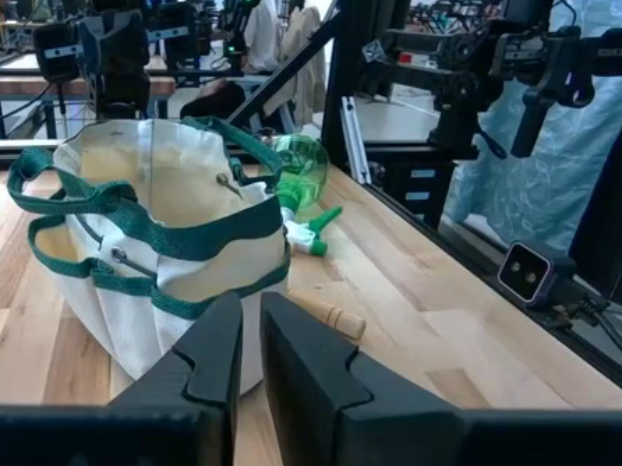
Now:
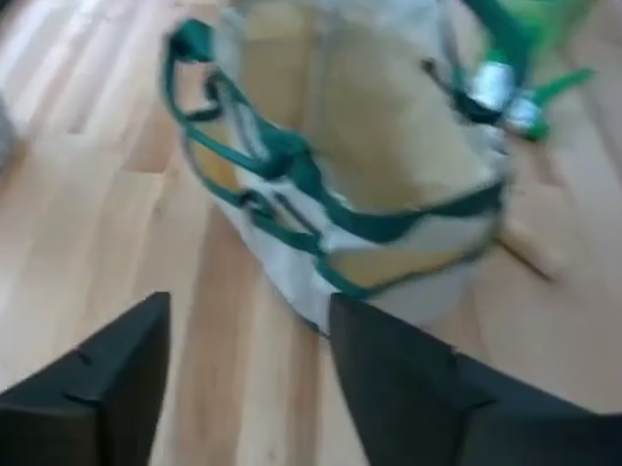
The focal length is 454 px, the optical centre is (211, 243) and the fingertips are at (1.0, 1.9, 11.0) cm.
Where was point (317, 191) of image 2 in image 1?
[143, 228]
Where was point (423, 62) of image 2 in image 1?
[217, 177]
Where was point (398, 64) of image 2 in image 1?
[201, 183]
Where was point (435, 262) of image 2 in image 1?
[249, 283]
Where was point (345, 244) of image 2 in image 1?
[173, 272]
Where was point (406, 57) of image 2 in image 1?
[205, 177]
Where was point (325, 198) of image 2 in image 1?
[150, 230]
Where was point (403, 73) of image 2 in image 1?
[207, 188]
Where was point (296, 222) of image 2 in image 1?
[132, 271]
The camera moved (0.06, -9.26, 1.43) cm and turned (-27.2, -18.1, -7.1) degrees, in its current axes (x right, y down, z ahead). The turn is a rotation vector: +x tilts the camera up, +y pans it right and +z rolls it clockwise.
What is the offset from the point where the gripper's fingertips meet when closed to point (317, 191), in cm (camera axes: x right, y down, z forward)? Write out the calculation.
Same point in image 1: (143, 228)
Lens distortion: small
Without the rotation = (143, 228) rotated by (27.2, 18.1, 7.1) degrees = (309, -12)
Parallax in y = -12 - 191 = -203 px
Pixels from centre = -12 - 243 = -255 px
Depth = (focal length · move down - pixels from centre · move ahead) / parallax = (454 · (-9.26) - (-255) · 1.43) / (-203) = (-4204.04 - (-364.65)) / (-203) = -3839.39 / (-203) = 18.9 cm
Right of the camera = (x - centre x) · depth / focal length = (317 - 211) · 18.9 / 454 = 4.4 cm
Down from the camera = (y - centre y) · depth / focal length = (191 - 243) · 18.9 / 454 = -2.2 cm
Offset = (right, down, depth) - fingertips = (4.4, -2.2, 18.9) - (1.0, 1.9, 11.0) = (3.4, -4.1, 7.9) cm
Between the fingers? no
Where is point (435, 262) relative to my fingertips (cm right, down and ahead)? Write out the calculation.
Same point in image 1: (249, 283)
Lens distortion: small
Without the rotation = (249, 283) rotated by (27.2, 18.1, 7.1) degrees = (423, 66)
Parallax in y = 66 - 262 = -196 px
Pixels from centre = 66 - 243 = -177 px
Depth = (focal length · move down - pixels from centre · move ahead) / parallax = (454 · (-9.26) - (-177) · 1.43) / (-196) = (-4204.04 - (-253.11)) / (-196) = -3950.93 / (-196) = 20.2 cm
Right of the camera = (x - centre x) · depth / focal length = (435 - 211) · 20.2 / 454 = 10.0 cm
Down from the camera = (y - centre y) · depth / focal length = (262 - 243) · 20.2 / 454 = 0.8 cm
Offset = (right, down, depth) - fingertips = (10.0, 0.8, 20.2) - (1.0, 1.9, 11.0) = (9.0, -1.1, 9.2) cm
Between the fingers? no
